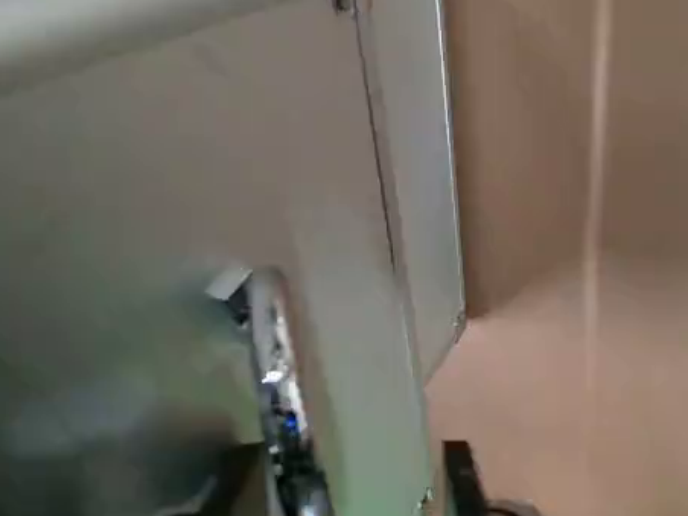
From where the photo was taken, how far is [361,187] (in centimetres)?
20.7

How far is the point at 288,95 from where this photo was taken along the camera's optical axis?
168 millimetres

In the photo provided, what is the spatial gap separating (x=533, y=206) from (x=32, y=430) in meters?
0.260

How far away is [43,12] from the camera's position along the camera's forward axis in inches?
4.44

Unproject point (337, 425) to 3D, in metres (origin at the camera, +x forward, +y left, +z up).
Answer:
(0.209, 0.002, -0.059)

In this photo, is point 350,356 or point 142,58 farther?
point 350,356

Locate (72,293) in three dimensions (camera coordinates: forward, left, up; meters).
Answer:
(0.124, 0.055, -0.007)

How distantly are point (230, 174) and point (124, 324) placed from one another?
4.6cm

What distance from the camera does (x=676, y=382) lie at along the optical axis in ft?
1.039

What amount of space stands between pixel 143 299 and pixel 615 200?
235mm

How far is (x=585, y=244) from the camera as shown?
0.306 m

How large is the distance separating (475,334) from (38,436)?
12.04 inches

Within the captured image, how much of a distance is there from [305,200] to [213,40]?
5.5 cm

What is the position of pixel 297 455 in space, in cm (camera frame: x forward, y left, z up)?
(15.6, 1.2, -5.2)

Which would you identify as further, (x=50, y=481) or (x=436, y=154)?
(x=436, y=154)

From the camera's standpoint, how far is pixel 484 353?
0.393m

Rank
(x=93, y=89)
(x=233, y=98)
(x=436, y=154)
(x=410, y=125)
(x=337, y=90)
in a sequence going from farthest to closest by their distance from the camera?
(x=436, y=154) > (x=410, y=125) > (x=337, y=90) > (x=233, y=98) > (x=93, y=89)

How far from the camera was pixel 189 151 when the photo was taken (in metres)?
0.142

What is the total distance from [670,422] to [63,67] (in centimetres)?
35.4

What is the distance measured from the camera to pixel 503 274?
349 millimetres

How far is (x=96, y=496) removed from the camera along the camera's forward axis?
0.438ft

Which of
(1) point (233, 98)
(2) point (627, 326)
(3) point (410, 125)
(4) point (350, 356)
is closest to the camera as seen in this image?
(1) point (233, 98)

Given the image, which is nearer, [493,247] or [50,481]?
[50,481]
